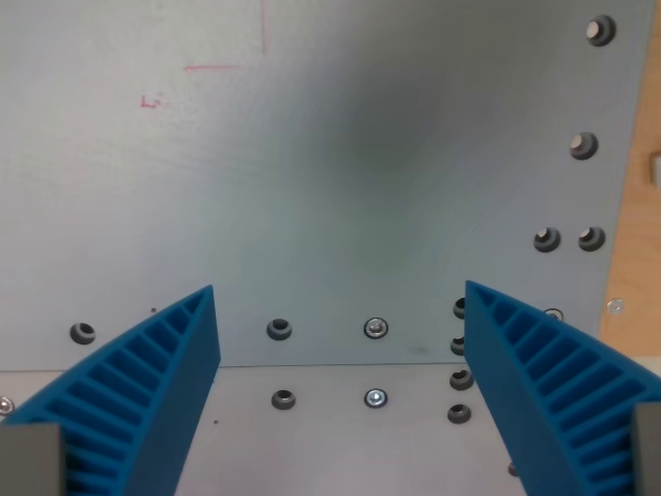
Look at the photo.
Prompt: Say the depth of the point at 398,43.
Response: 0.383 m

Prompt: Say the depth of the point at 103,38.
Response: 0.381 m

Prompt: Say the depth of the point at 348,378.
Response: 0.468 m

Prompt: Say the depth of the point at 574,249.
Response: 0.433 m

